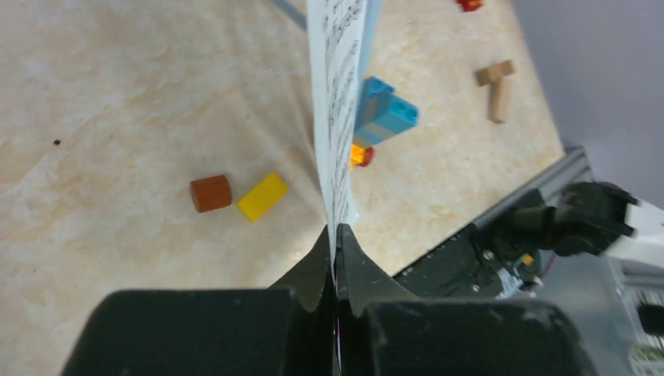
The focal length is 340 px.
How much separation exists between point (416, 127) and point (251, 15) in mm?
249

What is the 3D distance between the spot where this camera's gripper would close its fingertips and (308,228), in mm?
220

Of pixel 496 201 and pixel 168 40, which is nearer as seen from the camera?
pixel 168 40

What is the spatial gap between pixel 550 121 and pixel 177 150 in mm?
662

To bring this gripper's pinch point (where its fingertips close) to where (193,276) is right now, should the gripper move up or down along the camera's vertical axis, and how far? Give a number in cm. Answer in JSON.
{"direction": "down", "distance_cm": 6.0}

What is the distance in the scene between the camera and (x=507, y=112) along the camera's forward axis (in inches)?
22.04

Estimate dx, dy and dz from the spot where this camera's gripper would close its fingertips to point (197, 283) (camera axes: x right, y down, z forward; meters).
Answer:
(-0.126, 0.066, 0.154)

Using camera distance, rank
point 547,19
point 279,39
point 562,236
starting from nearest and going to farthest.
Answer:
point 279,39, point 562,236, point 547,19

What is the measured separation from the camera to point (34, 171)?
0.257 meters

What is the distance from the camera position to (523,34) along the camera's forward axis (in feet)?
2.125

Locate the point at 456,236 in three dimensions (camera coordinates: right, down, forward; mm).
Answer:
(167, 68, 477)

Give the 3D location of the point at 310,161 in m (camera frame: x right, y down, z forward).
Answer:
(-0.030, -0.029, 0.378)

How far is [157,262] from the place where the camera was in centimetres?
29.0

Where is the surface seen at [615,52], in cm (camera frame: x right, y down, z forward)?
(50.0, -24.4, 60.2)

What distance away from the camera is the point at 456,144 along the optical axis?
19.83 inches

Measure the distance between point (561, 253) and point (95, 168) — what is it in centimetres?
53.5

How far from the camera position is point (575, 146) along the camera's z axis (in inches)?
27.75

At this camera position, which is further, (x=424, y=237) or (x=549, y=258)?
(x=549, y=258)

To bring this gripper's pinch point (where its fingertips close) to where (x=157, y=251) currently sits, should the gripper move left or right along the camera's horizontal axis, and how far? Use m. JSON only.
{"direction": "left", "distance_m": 0.156}

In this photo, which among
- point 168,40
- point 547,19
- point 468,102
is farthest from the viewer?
point 547,19

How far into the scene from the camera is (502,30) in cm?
61.1

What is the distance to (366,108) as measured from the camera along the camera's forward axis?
1.084ft

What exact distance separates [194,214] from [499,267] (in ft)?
1.411

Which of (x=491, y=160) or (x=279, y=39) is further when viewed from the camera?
(x=491, y=160)

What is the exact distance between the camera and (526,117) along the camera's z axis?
2.002 feet

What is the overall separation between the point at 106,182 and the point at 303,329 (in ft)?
0.986

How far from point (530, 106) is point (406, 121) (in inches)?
17.40
